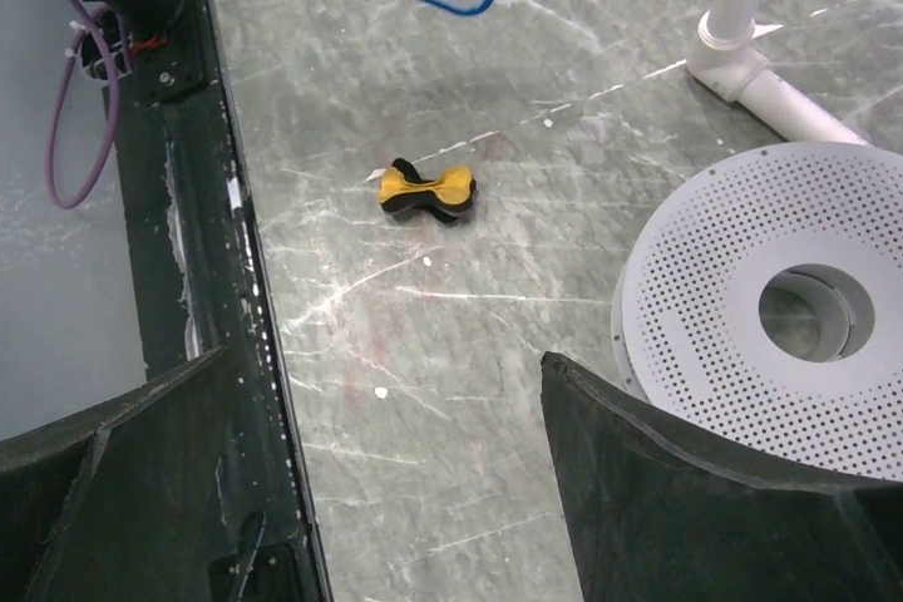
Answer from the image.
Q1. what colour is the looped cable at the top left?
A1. purple

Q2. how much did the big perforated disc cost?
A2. can't tell from the photo

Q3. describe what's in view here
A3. a scuffed grey surface with a small bone-shaped object lying on it, between two dark gripper fingers. on the right there's a big round piece full of little holes with an opening in the middle, and a white pipe behind it. a dark strip runs down the left side, with a looped cable near the top.

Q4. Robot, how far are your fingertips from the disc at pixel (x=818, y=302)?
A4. Close to 32.7 cm.

